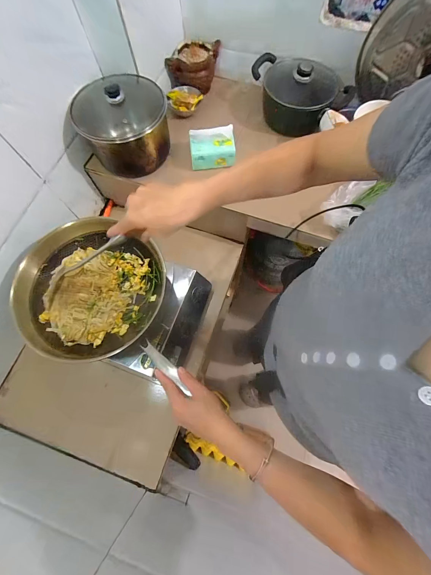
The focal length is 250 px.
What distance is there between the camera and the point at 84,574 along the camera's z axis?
1.193 feet

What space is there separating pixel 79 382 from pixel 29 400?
0.402ft

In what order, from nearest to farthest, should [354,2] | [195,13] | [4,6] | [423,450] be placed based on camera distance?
[423,450] → [4,6] → [354,2] → [195,13]

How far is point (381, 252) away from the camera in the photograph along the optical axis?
0.633ft

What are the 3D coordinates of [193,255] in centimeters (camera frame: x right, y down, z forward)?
(-7.7, -11.2, 87.1)

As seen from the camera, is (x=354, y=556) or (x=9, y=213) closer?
(x=354, y=556)

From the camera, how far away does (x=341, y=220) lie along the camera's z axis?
1.986 feet

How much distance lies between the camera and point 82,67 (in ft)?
2.04

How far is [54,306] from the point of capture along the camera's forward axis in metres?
0.56

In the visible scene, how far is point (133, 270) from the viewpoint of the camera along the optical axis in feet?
2.06

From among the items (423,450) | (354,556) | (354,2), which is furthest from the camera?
(354,2)

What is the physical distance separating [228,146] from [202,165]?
8.5cm

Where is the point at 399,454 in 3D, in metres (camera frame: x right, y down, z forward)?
(0.120, 0.108, 0.164)

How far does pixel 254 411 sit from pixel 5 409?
100.1 centimetres

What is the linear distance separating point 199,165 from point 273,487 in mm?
715

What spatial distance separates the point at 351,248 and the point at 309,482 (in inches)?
12.17

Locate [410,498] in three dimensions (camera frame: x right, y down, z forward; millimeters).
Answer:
(123, 132, 159)

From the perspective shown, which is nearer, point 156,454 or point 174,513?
point 174,513

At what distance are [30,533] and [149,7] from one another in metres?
1.10

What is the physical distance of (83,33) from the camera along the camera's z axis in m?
0.59

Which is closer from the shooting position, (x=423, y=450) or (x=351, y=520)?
(x=423, y=450)

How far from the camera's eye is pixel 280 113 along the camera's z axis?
733 millimetres

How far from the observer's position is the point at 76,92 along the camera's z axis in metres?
0.62
